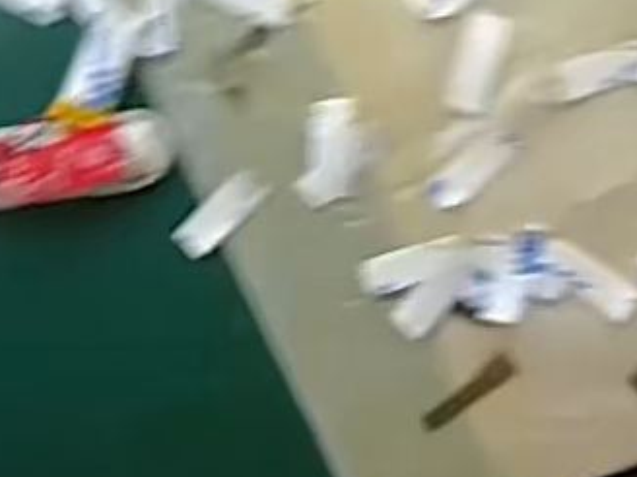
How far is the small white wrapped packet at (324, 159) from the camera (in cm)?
33.0
